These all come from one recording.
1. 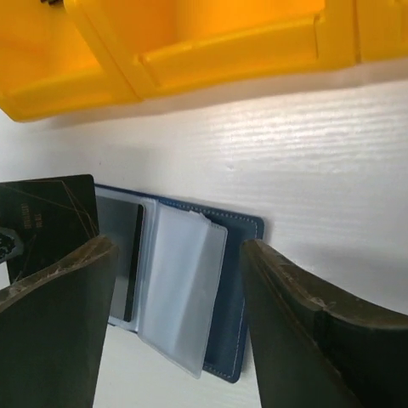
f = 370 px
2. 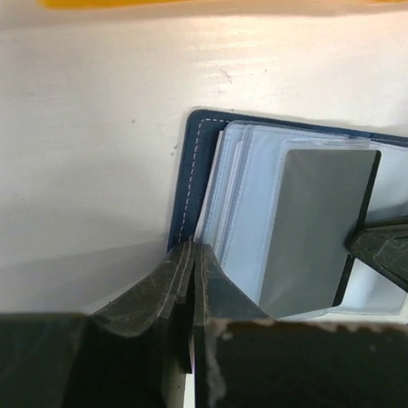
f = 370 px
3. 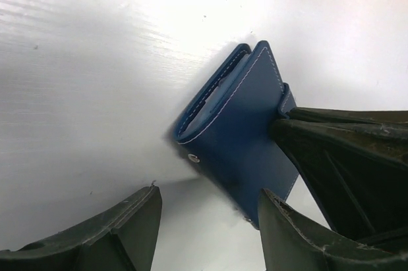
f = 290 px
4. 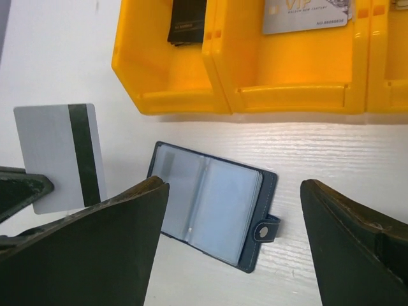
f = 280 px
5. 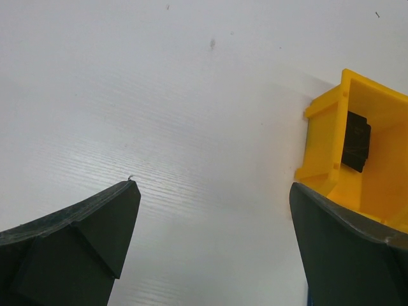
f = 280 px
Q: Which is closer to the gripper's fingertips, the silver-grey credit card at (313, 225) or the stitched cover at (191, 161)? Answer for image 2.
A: the stitched cover
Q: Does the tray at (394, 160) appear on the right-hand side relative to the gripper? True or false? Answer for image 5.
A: true
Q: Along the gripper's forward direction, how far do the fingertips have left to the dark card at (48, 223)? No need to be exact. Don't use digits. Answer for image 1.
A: two inches
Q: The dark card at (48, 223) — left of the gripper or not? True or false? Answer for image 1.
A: true
